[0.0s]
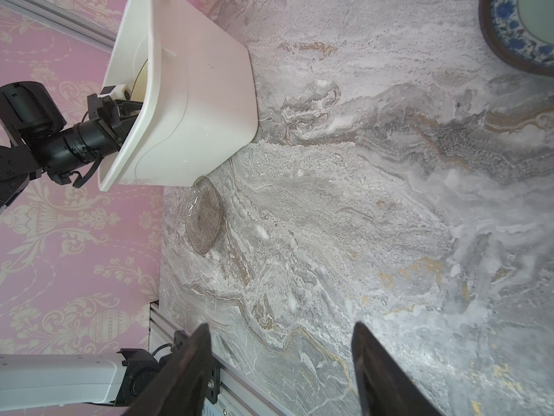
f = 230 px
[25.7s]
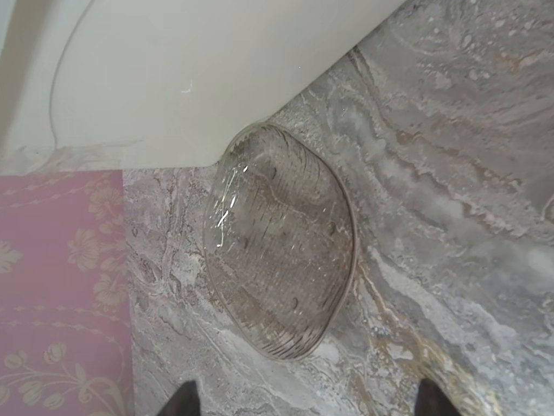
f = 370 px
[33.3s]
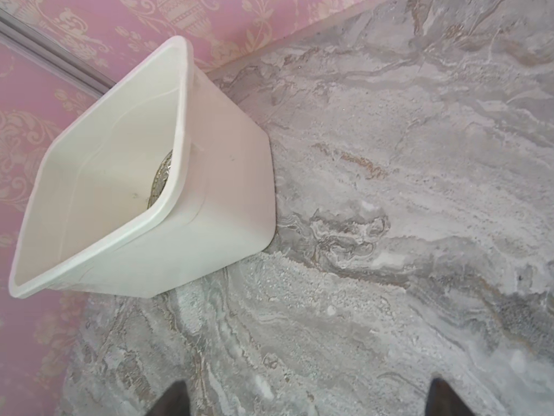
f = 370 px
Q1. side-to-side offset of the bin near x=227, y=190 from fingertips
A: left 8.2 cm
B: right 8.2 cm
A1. A

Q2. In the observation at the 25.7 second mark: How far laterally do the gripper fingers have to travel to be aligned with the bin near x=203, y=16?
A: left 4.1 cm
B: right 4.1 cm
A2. A

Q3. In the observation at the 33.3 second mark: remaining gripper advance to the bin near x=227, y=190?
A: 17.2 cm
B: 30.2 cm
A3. B

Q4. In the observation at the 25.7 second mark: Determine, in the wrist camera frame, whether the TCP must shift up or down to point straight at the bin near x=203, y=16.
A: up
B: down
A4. A

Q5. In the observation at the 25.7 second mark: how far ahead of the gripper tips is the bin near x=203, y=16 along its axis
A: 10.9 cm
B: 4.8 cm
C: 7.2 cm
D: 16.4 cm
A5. A

